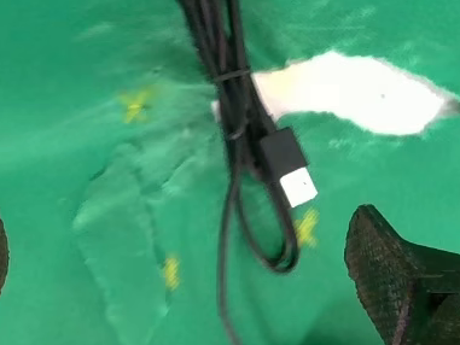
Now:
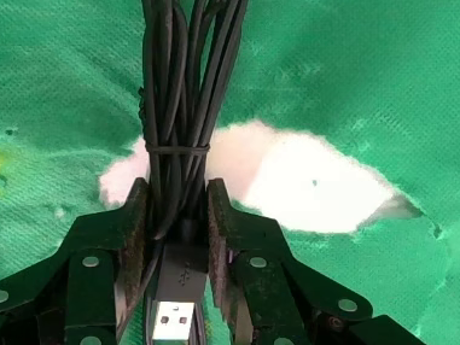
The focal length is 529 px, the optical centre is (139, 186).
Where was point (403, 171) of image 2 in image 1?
[447, 77]
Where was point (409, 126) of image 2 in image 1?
[447, 44]
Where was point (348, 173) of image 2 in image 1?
[406, 84]
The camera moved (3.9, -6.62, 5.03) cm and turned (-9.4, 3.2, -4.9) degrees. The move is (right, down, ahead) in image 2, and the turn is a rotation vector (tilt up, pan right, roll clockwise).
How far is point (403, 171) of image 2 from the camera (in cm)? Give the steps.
In image 1: (447, 77)
Lens distortion: small
With the camera's turn undone = (447, 77) rotated by (9.4, -3.2, 4.9) degrees = (433, 14)
Disparity in y = 14 - 171 = -157 px
Pixels from centre = 14 - 186 = -172 px
Depth = (focal length × move down - pixels from centre × move ahead) / disparity = (529 × (-6.62) - (-172) × 5.03) / (-157) = (-3501.98 - (-865.16)) / (-157) = -2636.82 / (-157) = 16.8 cm
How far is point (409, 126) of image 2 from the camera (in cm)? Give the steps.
In image 1: (447, 44)
Lens distortion: small
With the camera's turn undone = (447, 44) rotated by (9.4, -3.2, 4.9) degrees = (439, -21)
Disparity in y = -21 - 126 = -147 px
Pixels from centre = -21 - 186 = -207 px
Depth = (focal length × move down - pixels from centre × move ahead) / disparity = (529 × (-6.62) - (-207) × 5.03) / (-147) = (-3501.98 - (-1041.21)) / (-147) = -2460.77 / (-147) = 16.7 cm
